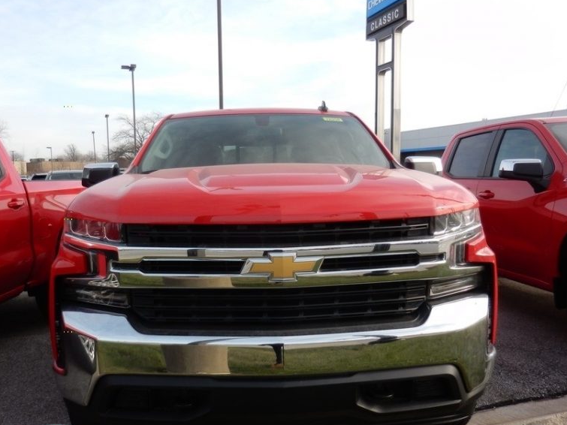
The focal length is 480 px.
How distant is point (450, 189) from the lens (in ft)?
7.53

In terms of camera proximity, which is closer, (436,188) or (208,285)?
(208,285)

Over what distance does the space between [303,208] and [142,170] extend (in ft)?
5.02

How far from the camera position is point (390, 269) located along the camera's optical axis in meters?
2.02

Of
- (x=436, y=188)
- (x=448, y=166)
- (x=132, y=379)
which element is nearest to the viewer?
(x=132, y=379)

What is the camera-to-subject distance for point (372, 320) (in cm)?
204

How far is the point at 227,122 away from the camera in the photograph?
11.9 feet

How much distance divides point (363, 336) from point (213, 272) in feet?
2.17

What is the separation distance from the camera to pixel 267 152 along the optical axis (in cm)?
330

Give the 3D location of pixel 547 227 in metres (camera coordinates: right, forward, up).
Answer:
(2.25, 4.10, -0.13)

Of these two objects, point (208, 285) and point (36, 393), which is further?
point (36, 393)

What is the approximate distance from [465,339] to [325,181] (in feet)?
3.03

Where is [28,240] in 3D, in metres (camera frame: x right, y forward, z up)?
(-2.19, 4.03, -0.24)

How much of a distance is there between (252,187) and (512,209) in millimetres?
3382

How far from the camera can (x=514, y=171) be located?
418 cm

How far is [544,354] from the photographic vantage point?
367 centimetres

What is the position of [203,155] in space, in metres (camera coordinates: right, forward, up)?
(-0.54, 3.25, 0.39)

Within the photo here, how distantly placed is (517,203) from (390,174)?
2576mm

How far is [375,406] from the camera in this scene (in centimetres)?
196

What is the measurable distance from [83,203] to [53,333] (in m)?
0.59

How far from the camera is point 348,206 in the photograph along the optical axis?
2.00 meters

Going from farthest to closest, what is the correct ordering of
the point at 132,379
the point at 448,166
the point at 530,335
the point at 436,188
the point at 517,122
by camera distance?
the point at 448,166
the point at 517,122
the point at 530,335
the point at 436,188
the point at 132,379

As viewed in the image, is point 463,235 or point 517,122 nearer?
point 463,235
